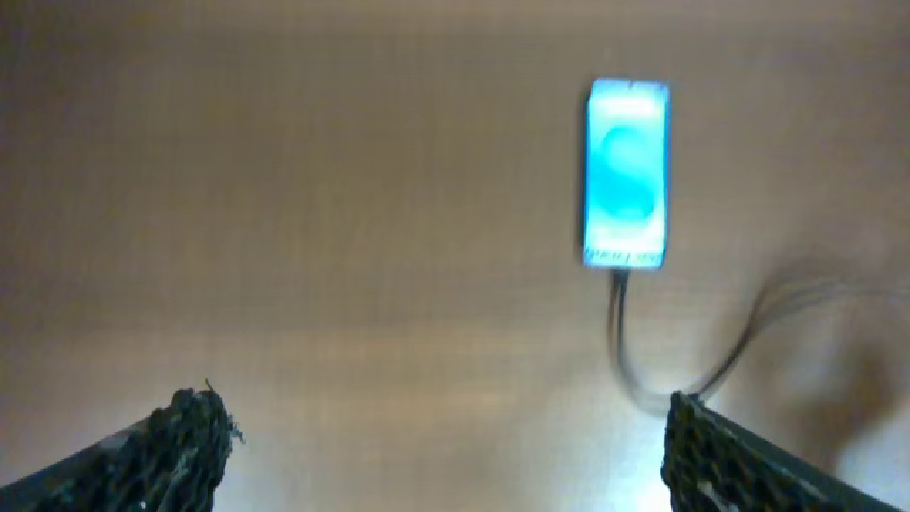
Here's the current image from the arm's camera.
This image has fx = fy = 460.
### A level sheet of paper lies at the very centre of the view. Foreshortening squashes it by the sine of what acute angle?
84 deg

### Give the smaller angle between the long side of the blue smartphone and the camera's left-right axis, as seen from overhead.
87 deg

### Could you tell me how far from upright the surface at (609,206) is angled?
87 deg

